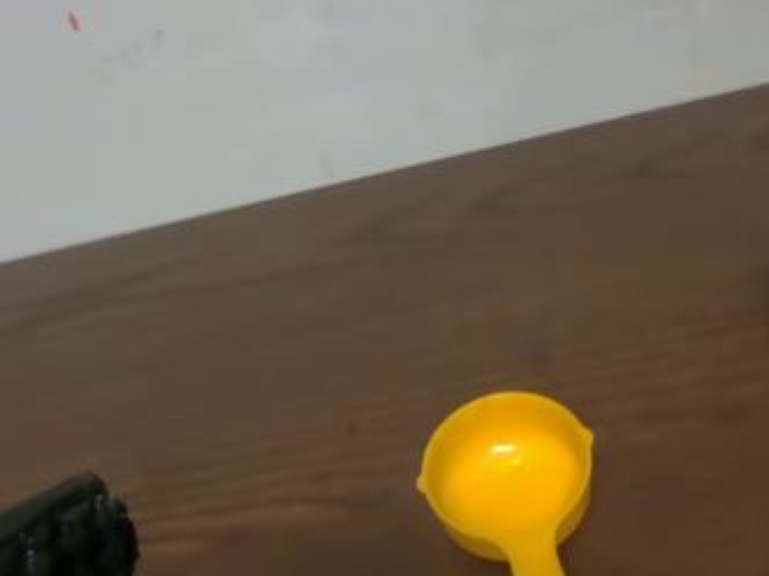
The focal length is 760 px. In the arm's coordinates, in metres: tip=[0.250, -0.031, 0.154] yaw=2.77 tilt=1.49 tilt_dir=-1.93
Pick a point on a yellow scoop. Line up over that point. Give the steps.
Yellow scoop: pixel (510, 475)
Spot straight below the gripper: below the picture
Gap right in the picture: about -0.018 m
Gap up in the picture: about 0.154 m
Picture right, in the arm's axes = (cos(yaw), sin(yaw)) = (cos(2.77), sin(2.77)) = (-0.932, 0.363)
Picture up, in the arm's axes = (-sin(yaw), cos(yaw)) = (-0.363, -0.932)
Move = gap right * picture right + gap up * picture up = -0.018 * (-0.932, 0.363) + 0.154 * (-0.363, -0.932) = (-0.039, -0.150) m
Target = tip + move = (0.250, -0.031) + (-0.039, -0.150) = (0.211, -0.181) m
Distance to move = sqrt((-0.039)^2 + (-0.150)^2) = 0.155 m
Lined up to begin with (within 0.02 m)? 0.155 >= 0.02, so no
